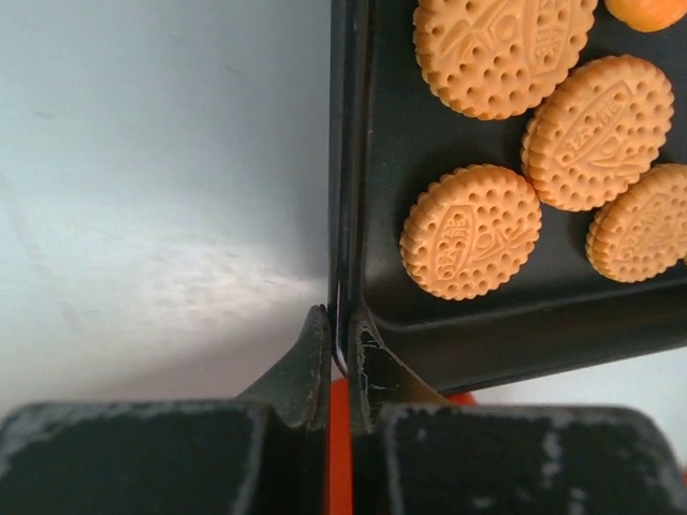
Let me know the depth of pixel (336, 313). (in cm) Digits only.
13.3
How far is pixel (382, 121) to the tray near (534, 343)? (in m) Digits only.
0.106
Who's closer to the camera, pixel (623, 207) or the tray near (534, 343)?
pixel (623, 207)
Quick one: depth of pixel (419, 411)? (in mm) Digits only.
33
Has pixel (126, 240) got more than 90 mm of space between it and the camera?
Yes.
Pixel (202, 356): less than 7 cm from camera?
No.
